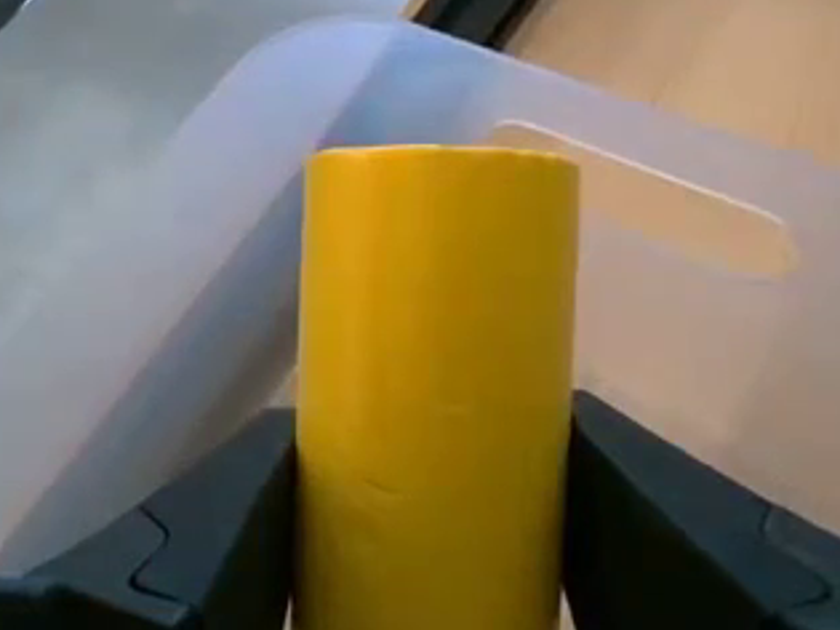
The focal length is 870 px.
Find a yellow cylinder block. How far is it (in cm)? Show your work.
Pixel: (441, 233)
Edge pixels: (300, 446), (563, 458)
Apparent span = √((563 - 300)² + (458 - 446)²) = 263 px
Real span ≈ 2.7 cm
Distance from the camera = focal length × real span / apparent span = 870 × 2.7 / 263 = 8.9 cm
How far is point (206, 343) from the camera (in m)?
0.197
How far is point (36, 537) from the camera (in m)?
0.177
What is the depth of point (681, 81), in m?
0.241
